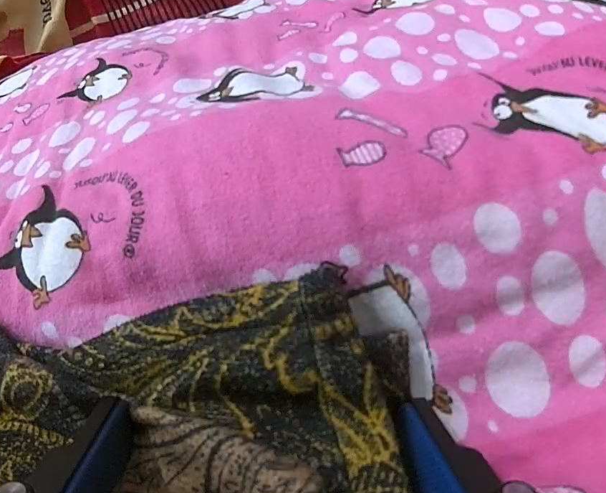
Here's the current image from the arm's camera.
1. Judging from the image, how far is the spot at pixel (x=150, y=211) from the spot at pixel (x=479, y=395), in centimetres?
11.3 centimetres
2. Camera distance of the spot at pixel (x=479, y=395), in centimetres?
10.9 centimetres
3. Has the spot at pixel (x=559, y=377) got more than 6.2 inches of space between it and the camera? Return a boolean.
false
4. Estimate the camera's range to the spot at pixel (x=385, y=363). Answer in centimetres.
11.1 centimetres
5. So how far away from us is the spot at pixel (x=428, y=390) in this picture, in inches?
4.4 inches
